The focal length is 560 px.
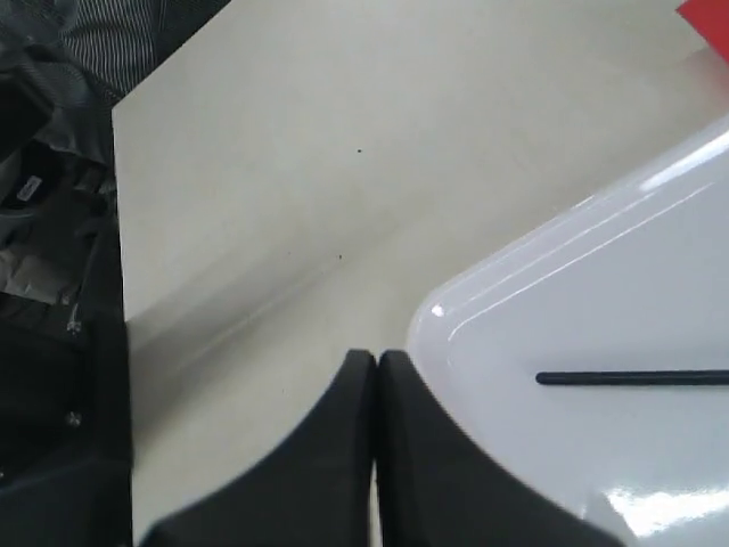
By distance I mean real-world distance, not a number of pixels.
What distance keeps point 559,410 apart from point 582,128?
14.3cm

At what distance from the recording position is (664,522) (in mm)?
197

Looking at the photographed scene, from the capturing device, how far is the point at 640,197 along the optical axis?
0.823 feet

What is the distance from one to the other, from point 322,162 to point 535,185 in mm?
155

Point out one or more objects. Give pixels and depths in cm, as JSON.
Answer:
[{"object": "pole", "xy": [633, 378], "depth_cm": 22.0}]

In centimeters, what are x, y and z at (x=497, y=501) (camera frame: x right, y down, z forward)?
(1.5, 2.8, 6.4)

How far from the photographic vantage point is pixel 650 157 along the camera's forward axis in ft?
0.852

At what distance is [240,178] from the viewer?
0.431 meters

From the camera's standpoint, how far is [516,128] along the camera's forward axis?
1.016 feet

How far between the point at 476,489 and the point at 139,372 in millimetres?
368

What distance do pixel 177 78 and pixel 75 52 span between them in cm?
13.2

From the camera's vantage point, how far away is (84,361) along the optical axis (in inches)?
14.99

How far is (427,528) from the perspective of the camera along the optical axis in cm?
5.6

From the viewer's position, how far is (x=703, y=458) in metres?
0.199

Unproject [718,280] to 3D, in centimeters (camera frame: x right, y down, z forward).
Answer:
(13.9, 1.2, 22.1)

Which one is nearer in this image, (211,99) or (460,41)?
(460,41)

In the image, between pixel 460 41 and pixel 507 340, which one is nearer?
pixel 507 340

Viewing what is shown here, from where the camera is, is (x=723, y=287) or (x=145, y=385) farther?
(x=145, y=385)
